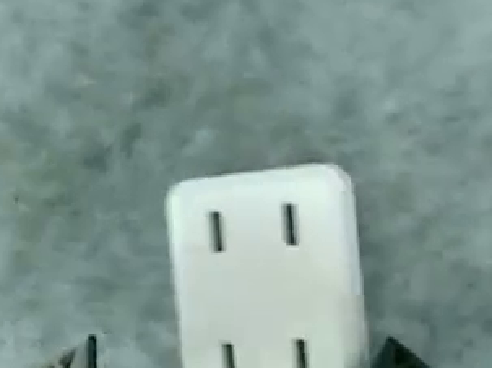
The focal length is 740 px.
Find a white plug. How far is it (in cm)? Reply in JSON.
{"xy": [267, 268], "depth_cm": 12.7}
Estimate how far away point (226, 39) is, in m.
0.130
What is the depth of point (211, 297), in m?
0.129
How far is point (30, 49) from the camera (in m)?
0.140
